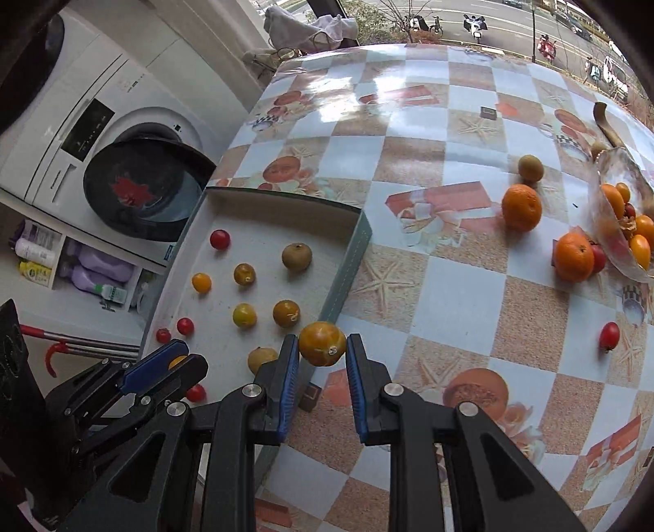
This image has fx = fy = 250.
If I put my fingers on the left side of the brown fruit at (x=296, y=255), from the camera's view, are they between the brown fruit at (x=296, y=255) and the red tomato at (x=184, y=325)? yes
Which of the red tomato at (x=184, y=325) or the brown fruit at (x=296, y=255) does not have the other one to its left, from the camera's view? the red tomato
